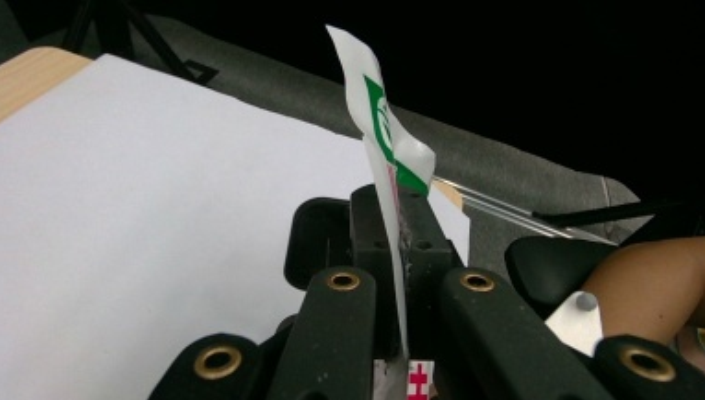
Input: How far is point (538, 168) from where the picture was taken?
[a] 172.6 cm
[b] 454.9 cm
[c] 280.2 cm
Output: [a]
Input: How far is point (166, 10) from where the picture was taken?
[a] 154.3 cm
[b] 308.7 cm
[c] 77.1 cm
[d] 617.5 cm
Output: [a]
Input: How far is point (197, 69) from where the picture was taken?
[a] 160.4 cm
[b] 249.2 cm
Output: [a]
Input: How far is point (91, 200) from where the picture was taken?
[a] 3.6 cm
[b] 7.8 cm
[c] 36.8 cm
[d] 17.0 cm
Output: [c]
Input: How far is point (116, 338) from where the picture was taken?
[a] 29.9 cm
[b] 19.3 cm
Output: [a]
